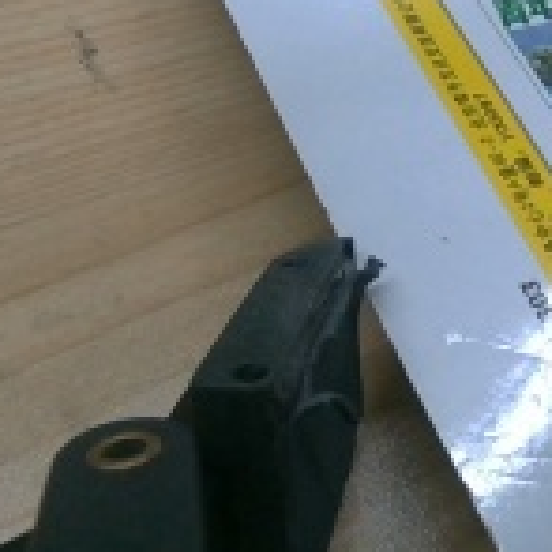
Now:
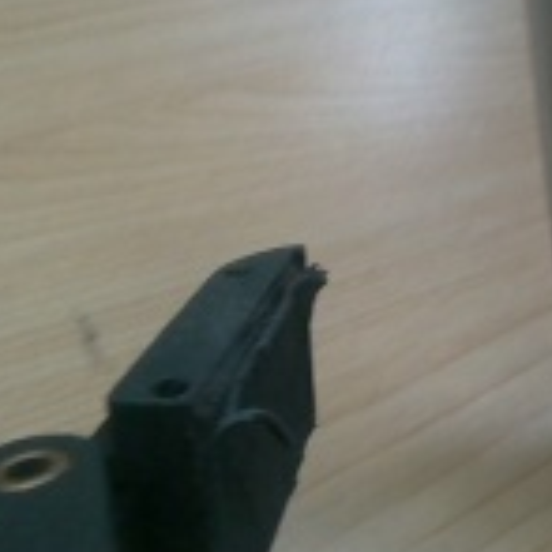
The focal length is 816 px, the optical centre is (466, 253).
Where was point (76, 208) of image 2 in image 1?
out of view
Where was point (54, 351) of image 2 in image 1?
[46, 65]
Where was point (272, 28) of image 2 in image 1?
out of view
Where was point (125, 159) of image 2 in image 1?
out of view
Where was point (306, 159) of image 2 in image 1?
out of view
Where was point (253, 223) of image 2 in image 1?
out of view
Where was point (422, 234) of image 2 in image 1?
out of view
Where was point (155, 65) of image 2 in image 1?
out of view
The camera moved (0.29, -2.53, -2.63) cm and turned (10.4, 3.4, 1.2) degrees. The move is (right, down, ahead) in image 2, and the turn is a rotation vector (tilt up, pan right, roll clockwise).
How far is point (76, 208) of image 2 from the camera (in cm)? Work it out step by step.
In image 1: out of view, so can't triangulate
Depth ≈ 18.8 cm
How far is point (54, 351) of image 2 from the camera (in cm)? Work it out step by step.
In image 1: (46, 65)
Lens distortion: small
With the camera's turn undone = (46, 65) rotated by (-10.4, -3.4, -1.2) degrees = (-9, 222)
Disparity in y = 222 - 351 = -129 px
Pixels from centre = 222 - 253 = -31 px
Depth = (focal length * move down - pixels from centre * move ahead) / disparity = (816 * (-2.53) - (-31) * (-2.63)) / (-129) = (-2064.48 - 81.53) / (-129) = -2146.01 / (-129) = 16.6 cm
